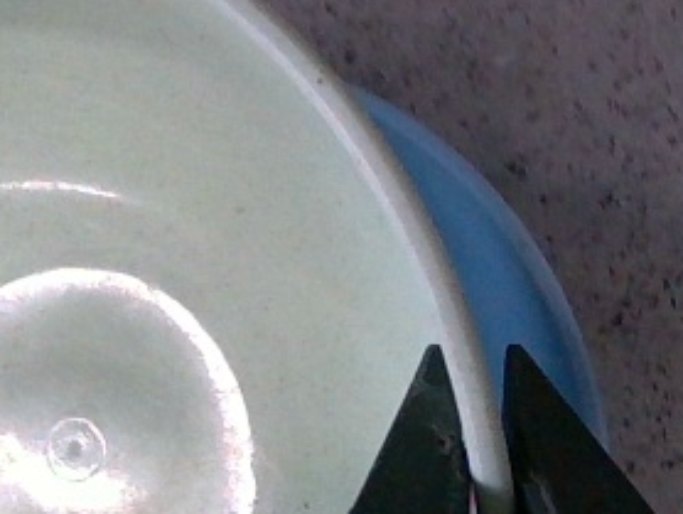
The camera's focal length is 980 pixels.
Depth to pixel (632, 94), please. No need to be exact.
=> About 20 centimetres.
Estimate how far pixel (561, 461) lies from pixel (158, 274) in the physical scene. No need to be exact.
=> About 7 centimetres.
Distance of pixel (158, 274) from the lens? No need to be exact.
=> About 14 centimetres.
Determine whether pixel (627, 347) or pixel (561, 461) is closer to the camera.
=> Pixel (561, 461).
